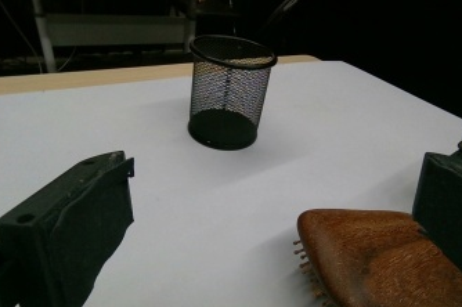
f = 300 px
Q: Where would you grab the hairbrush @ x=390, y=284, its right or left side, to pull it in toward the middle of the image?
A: left
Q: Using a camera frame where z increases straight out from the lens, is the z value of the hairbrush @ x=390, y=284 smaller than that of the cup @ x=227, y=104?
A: yes
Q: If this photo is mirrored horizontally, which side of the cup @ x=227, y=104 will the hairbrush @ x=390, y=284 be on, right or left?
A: left
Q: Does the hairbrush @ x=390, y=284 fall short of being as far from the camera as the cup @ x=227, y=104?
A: yes
